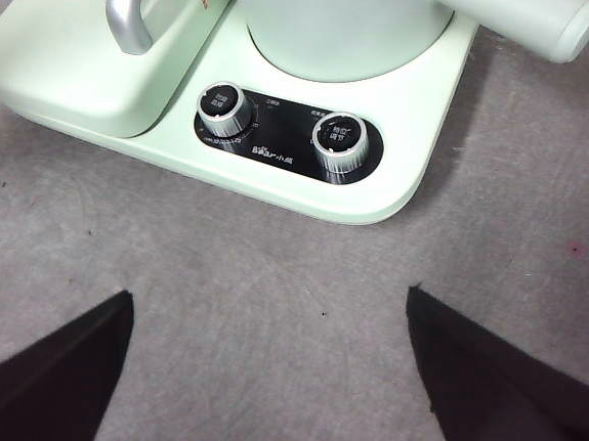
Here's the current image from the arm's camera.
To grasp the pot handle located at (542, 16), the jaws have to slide right.
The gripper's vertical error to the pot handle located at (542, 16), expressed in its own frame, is 0.071 metres up.
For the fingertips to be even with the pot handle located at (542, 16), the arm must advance 0.144 metres.
